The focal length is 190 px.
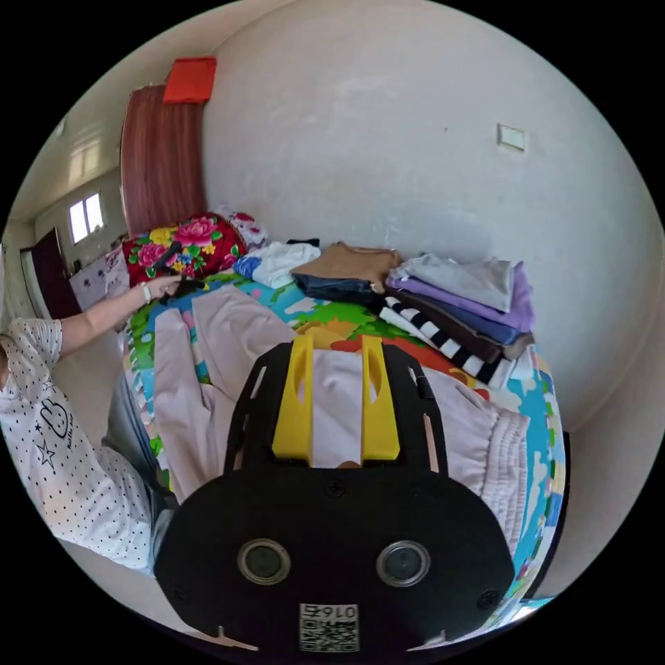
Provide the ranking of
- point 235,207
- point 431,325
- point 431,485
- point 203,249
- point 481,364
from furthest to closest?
point 235,207, point 203,249, point 431,325, point 481,364, point 431,485

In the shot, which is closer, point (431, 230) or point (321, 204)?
point (431, 230)

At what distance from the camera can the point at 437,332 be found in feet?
1.245

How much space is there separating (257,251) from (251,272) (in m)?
0.196

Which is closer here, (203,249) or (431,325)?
(431,325)

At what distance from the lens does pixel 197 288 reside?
0.662 metres

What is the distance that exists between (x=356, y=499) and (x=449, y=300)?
0.408 meters

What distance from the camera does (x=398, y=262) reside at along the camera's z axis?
0.598 m

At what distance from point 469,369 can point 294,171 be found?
1006 millimetres

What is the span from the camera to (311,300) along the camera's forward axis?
22.71 inches

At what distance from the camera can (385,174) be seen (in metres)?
0.537

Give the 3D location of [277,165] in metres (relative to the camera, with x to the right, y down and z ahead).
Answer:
(-0.284, -0.838, 0.705)

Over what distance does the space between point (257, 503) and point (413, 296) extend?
45.9 cm

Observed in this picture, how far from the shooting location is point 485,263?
1.312ft

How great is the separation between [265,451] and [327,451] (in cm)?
17.8

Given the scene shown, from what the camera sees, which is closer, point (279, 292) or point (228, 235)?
point (279, 292)

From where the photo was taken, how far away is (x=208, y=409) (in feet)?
0.865

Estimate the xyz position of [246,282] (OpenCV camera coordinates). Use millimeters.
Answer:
(-347, -215, 699)

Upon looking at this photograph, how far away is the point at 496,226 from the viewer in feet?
1.420

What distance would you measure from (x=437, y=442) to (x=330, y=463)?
17.6 centimetres

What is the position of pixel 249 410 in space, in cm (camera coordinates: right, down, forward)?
(-3.5, 2.9, 7.1)

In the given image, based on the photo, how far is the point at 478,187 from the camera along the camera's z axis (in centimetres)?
39.8

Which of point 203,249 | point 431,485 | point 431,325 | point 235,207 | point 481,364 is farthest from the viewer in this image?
point 235,207
